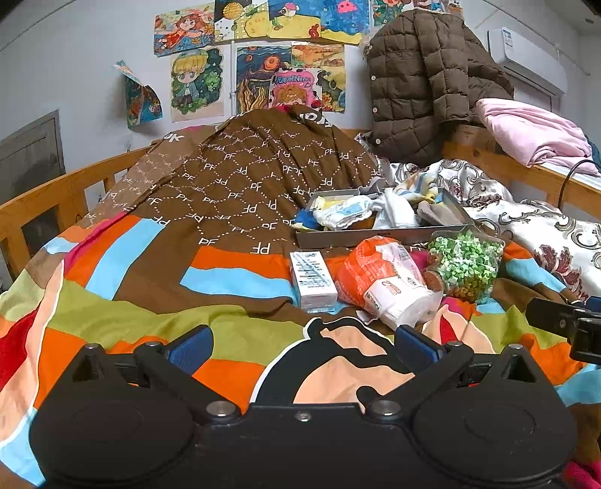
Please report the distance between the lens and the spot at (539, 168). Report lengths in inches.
18.8 inches
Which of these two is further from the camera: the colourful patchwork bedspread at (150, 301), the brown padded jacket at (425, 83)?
the brown padded jacket
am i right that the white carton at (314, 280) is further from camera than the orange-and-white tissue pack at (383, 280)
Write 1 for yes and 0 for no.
1
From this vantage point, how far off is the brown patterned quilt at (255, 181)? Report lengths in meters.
0.717 meters
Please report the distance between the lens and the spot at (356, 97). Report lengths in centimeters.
122.0 centimeters
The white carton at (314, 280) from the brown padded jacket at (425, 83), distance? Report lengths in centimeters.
89.8 centimeters
